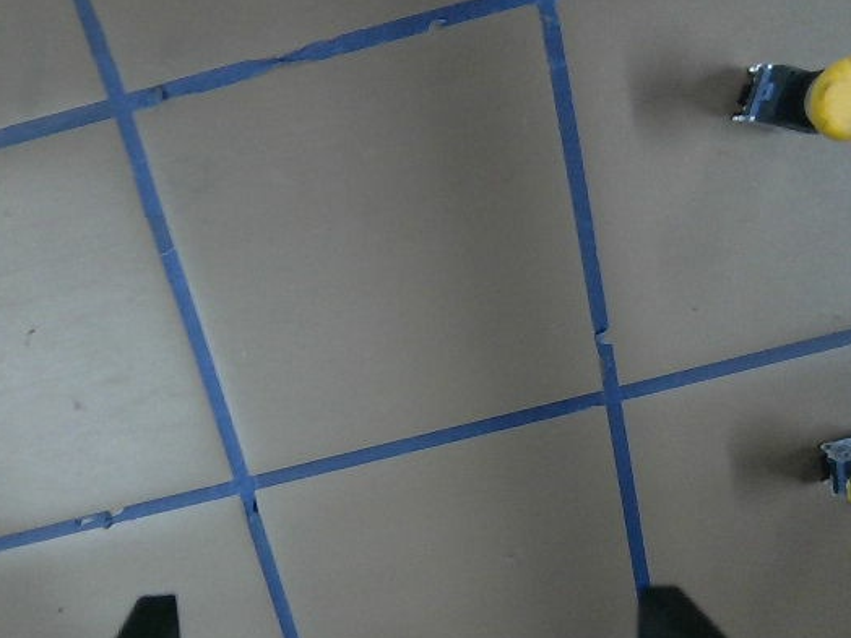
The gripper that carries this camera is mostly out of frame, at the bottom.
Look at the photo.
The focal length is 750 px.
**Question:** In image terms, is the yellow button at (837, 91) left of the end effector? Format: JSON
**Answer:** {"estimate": false}

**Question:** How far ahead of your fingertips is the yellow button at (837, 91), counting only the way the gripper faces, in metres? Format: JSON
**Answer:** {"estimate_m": 0.198}

